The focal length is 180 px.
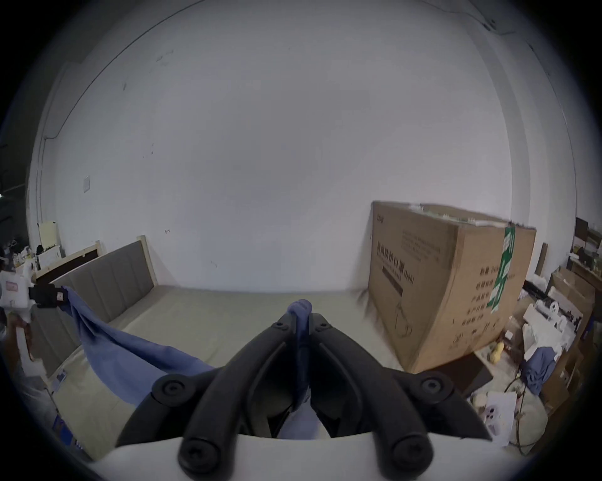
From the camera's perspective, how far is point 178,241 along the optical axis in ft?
3.222

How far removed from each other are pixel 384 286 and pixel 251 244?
0.714 meters

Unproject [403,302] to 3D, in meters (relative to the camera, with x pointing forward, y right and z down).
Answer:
(0.534, 0.359, 0.213)

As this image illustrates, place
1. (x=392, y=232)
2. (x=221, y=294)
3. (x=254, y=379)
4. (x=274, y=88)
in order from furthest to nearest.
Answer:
(x=221, y=294), (x=274, y=88), (x=392, y=232), (x=254, y=379)

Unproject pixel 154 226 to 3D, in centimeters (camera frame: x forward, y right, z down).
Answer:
(96.1, -100.4, -10.2)

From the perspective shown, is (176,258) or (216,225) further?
(176,258)

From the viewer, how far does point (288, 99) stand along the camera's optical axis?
734 mm

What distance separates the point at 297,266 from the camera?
38.75 inches

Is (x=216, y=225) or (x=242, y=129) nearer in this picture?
(x=242, y=129)

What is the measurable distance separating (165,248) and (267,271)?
0.751 metres

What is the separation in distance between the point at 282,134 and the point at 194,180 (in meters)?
0.556

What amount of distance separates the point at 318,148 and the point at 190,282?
3.768 ft

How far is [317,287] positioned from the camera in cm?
101.4

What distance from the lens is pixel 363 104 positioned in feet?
2.350

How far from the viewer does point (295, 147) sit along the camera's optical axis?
81.4 cm

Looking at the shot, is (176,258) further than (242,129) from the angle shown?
Yes

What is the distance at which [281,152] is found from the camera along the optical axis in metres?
0.822

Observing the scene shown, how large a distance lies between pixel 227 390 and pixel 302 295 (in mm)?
956

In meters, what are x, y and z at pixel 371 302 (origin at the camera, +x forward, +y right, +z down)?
(0.847, 0.366, 0.321)

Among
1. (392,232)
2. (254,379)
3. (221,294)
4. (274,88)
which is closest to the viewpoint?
(254,379)

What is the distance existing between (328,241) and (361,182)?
0.357 m

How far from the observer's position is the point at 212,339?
2.013 feet

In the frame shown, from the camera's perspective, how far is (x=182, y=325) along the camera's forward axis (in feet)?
2.206
